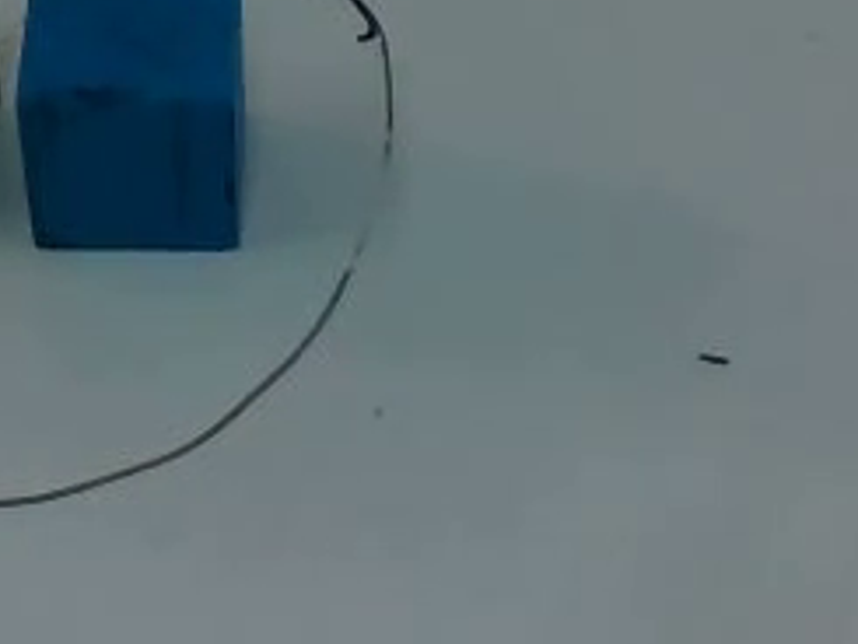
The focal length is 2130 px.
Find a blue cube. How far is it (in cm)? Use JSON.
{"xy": [131, 68], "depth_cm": 47.8}
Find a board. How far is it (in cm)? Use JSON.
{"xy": [527, 568], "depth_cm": 45.1}
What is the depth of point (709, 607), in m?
0.443
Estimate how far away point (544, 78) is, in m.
0.549
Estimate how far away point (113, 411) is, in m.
0.482
